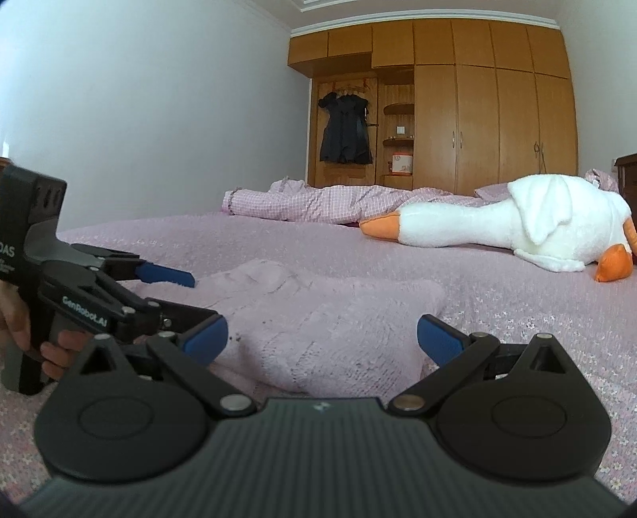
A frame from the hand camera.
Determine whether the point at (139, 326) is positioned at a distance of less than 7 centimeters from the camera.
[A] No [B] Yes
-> [A]
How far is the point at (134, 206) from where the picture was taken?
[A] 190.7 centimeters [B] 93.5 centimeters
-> [A]
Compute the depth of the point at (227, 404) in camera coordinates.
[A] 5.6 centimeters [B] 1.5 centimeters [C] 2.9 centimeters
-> [A]
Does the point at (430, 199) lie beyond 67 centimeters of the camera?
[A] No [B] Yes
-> [B]
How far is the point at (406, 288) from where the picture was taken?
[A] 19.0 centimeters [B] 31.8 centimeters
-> [B]
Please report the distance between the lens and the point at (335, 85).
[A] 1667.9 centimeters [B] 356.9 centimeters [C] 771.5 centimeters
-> [B]
